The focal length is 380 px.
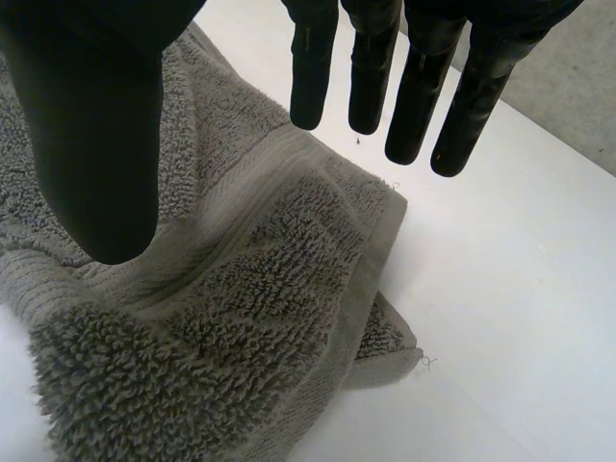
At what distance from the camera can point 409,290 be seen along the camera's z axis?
21.1 centimetres

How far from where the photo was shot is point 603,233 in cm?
36.7

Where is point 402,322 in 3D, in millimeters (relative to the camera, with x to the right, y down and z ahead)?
(47, 46, 182)

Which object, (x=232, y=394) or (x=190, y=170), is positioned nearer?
(x=232, y=394)

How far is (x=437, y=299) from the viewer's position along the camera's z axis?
0.21 metres

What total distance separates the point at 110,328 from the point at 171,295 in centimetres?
5.4

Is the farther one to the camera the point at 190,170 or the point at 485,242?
the point at 485,242

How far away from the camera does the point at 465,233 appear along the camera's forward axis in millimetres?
271

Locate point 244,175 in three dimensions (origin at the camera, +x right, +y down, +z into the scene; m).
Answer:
(-0.032, -0.028, 0.205)

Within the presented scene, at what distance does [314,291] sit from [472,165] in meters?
0.28

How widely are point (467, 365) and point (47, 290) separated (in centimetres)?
18.4

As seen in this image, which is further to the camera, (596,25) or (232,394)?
(596,25)

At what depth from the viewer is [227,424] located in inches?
3.42

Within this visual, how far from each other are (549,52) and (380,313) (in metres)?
0.56

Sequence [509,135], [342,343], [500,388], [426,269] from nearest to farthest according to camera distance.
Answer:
[342,343], [500,388], [426,269], [509,135]

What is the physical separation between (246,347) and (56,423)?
0.148 ft

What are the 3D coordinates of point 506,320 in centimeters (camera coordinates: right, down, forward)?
(12.1, 5.5, 22.6)

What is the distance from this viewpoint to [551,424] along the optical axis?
0.18 m

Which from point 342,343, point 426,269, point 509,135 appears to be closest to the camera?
point 342,343

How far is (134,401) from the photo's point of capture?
79 mm

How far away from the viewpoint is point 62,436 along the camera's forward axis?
7.2cm

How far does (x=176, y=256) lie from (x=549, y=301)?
244mm

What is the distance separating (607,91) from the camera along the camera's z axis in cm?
52.0
